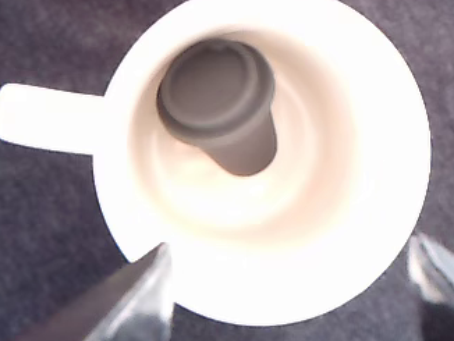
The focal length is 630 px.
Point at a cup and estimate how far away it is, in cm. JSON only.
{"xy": [275, 245], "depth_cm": 17.7}
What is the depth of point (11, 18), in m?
0.214
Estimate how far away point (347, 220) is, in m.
0.170
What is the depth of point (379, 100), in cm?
16.2
